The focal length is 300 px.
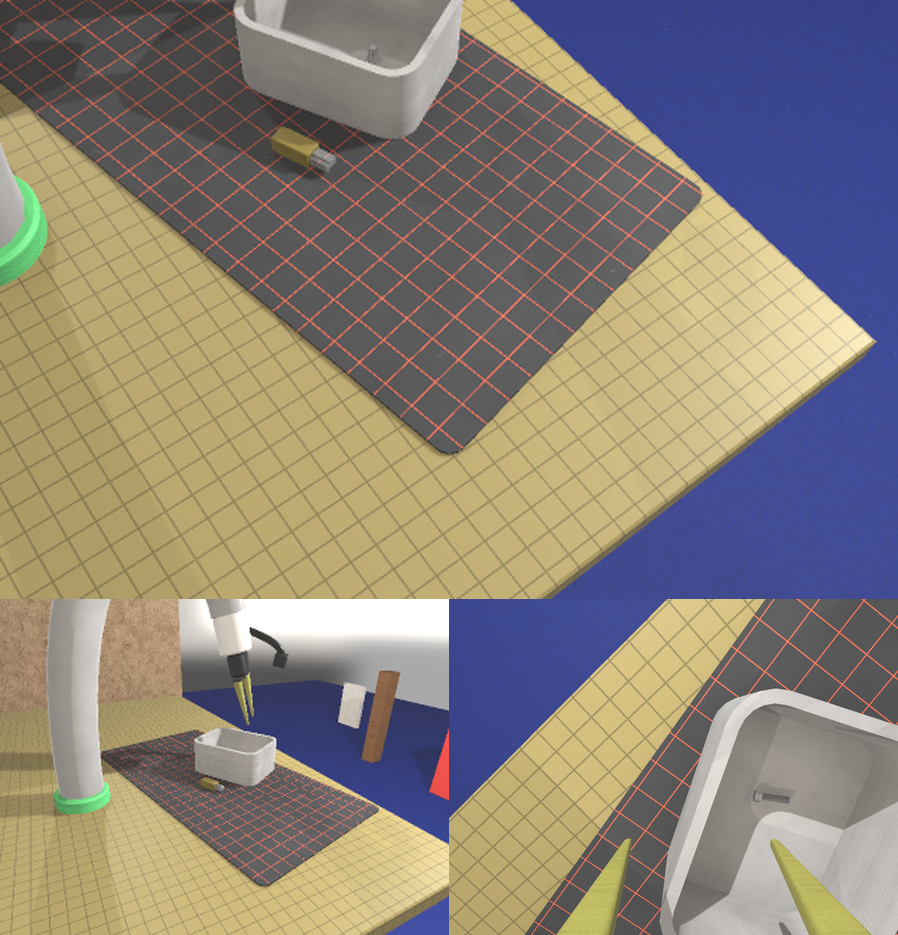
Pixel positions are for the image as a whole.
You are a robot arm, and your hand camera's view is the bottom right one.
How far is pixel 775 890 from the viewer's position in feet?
0.720

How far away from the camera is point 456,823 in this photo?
22.5 centimetres

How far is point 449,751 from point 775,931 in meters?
1.234

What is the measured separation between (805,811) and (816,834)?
0.79 inches

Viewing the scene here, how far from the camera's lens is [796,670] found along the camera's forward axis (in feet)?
0.637

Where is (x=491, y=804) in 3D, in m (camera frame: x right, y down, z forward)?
(-0.135, 0.028, 0.221)

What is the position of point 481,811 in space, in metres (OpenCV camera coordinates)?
(-0.144, 0.034, 0.222)

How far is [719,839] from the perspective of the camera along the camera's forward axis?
214 mm

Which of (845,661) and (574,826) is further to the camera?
(574,826)

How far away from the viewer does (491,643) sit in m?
0.988

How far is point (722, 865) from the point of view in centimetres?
21.7

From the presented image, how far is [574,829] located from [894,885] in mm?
202

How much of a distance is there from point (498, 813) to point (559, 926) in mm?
100

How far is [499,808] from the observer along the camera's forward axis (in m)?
0.221

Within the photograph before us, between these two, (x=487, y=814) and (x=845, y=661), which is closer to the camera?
(x=845, y=661)

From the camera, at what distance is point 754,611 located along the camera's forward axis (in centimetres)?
19.1
